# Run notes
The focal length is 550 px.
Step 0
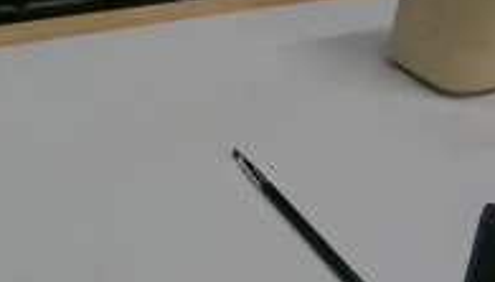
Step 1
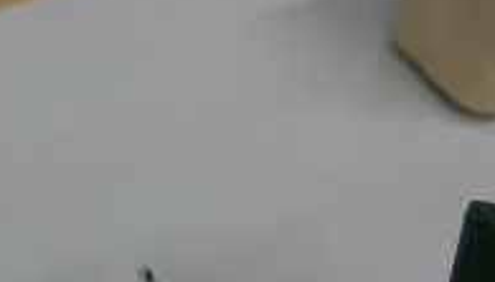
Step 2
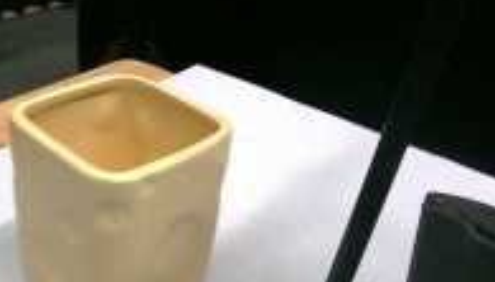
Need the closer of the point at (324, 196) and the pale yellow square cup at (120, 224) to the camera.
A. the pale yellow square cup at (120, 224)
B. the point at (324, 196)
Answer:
A
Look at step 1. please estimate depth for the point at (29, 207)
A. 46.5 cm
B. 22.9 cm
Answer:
B
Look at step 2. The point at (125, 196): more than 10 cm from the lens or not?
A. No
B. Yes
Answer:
B
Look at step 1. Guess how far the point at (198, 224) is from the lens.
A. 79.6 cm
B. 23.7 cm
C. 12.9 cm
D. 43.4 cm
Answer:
B
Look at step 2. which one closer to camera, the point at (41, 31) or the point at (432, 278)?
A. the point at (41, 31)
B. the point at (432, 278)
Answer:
B
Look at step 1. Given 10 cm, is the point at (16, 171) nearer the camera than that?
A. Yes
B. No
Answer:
B
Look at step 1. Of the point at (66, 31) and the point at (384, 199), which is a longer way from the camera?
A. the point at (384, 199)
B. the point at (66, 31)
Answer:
B
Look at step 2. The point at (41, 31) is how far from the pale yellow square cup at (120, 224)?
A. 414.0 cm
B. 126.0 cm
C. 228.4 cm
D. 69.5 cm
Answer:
C
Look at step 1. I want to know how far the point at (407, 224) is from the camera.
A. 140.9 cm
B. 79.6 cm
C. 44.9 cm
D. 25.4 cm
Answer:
D
